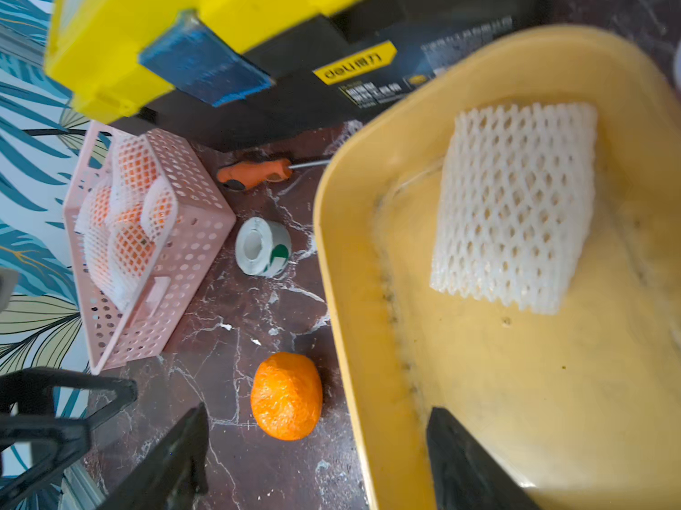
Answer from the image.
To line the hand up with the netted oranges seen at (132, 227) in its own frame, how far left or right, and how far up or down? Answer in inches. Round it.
10 inches left, 3 inches down.
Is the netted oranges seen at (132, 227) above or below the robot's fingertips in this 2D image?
Above.
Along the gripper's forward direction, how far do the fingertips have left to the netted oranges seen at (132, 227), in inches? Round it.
13 inches.
